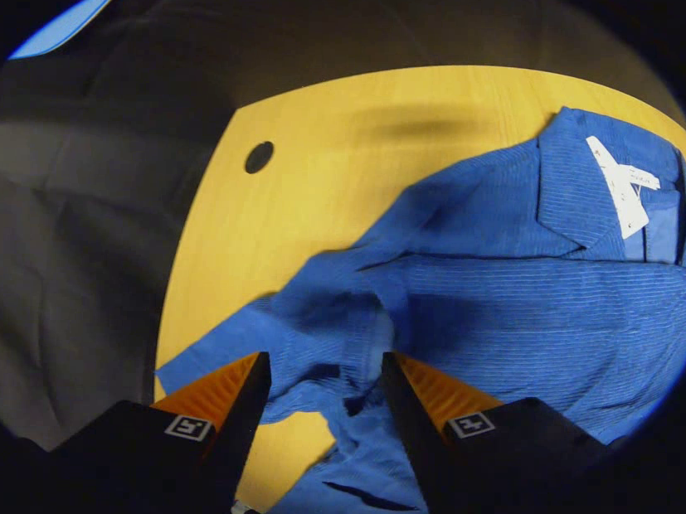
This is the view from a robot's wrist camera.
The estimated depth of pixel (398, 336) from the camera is 179 millimetres.
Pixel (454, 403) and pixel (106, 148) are 638 millimetres apart.
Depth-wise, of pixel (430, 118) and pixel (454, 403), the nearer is pixel (454, 403).
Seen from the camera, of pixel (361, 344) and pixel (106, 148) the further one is pixel (106, 148).
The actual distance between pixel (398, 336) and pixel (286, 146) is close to 280 millimetres.
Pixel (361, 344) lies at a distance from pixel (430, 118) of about 241 millimetres.
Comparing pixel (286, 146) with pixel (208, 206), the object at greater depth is pixel (208, 206).
